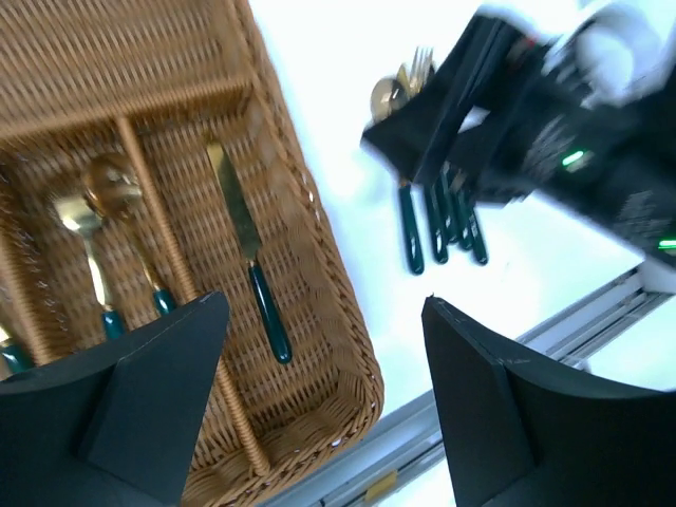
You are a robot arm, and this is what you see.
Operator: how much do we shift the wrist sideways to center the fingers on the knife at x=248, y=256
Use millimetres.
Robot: Roughly 65 millimetres left.
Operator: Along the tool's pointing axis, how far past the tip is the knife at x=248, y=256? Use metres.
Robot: 0.125 metres forward.
